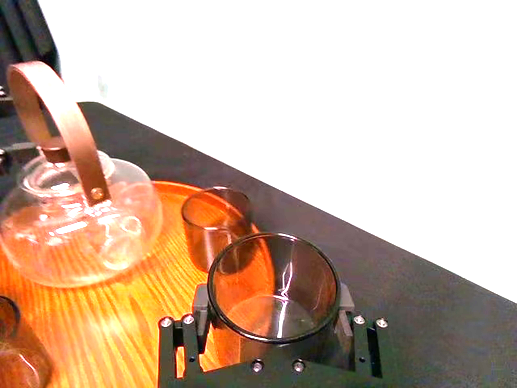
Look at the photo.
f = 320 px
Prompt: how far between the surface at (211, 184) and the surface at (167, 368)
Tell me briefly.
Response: 34.8 centimetres or so.

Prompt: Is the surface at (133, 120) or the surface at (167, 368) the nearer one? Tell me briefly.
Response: The surface at (167, 368).

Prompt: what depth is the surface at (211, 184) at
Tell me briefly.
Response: The depth is 46.7 centimetres.

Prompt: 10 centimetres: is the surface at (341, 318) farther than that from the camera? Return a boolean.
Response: True

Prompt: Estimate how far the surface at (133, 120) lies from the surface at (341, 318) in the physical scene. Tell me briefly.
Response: Just about 66.7 centimetres.

